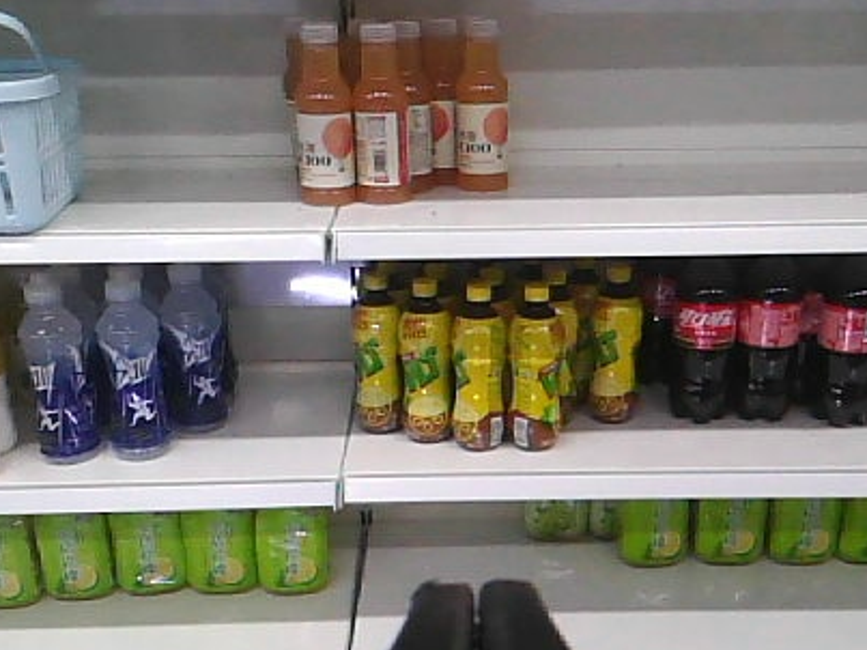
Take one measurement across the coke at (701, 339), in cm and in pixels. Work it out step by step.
Real span ≈ 7.2 cm
Edge pixels: (674, 337), (732, 343)
Span in the image = √((732 − 674)² + (343 − 337)²) = 58 px
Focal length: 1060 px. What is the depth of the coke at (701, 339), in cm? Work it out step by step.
Distance from the camera = focal length × real span ÷ span in the image = 1060 × 7.2 ÷ 58 = 131.6 cm
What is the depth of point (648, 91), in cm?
141.4
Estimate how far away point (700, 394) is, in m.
1.358
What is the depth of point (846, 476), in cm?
125.4
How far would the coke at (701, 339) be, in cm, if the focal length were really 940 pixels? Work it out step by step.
Distance from the camera = focal length × real span ÷ span in the image = 940 × 7.2 ÷ 58 = 116.7 cm
